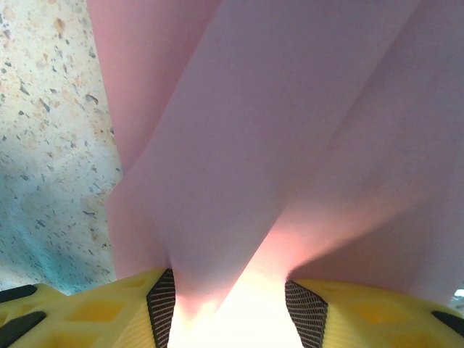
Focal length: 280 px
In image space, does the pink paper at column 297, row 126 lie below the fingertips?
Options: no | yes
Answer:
no
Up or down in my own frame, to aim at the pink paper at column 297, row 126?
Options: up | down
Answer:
up
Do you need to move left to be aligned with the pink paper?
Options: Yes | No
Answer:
No
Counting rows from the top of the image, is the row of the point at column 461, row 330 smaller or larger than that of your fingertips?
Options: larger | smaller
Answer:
larger
